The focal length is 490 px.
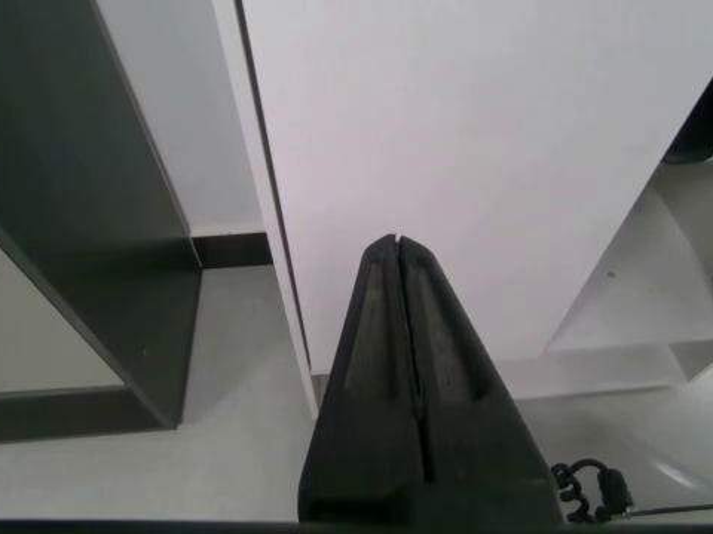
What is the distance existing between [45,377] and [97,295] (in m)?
0.115

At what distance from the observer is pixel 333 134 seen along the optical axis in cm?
27.7

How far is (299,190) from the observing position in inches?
12.17

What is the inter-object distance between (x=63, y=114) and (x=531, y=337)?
0.464m

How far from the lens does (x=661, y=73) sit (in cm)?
25.9

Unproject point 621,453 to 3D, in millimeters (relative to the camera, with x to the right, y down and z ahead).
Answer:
(326, 230, 587)

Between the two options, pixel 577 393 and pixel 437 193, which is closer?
pixel 437 193

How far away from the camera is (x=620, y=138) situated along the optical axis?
0.292 m

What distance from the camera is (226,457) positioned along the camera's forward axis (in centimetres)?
58.0

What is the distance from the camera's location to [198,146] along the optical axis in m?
0.588

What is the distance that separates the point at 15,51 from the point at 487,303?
0.410m

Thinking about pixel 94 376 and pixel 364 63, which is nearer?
pixel 364 63

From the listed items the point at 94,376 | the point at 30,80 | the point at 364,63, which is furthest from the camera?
the point at 94,376

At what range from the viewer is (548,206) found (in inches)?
13.18

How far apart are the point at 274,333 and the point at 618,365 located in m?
0.461

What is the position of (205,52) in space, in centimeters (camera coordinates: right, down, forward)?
(-15.4, -21.9, 49.6)

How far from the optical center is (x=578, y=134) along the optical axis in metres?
0.287

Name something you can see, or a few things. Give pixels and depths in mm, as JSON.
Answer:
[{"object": "closed door", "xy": [479, 134], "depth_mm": 283}]
